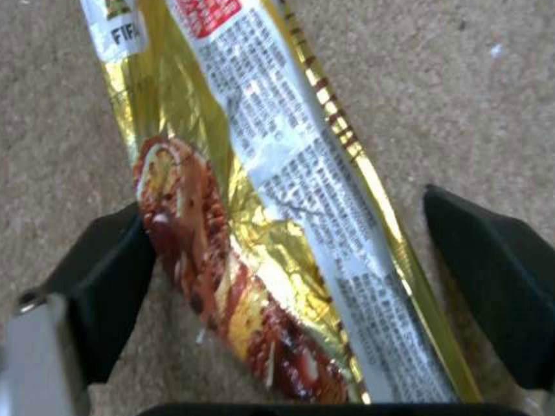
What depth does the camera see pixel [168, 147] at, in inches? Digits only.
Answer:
4.1
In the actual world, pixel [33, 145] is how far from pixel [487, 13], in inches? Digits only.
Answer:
8.0
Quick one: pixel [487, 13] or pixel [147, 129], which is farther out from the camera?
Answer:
pixel [487, 13]
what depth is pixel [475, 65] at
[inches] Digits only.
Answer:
5.2
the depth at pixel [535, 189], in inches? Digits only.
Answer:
4.9
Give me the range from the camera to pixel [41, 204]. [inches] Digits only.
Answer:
5.2
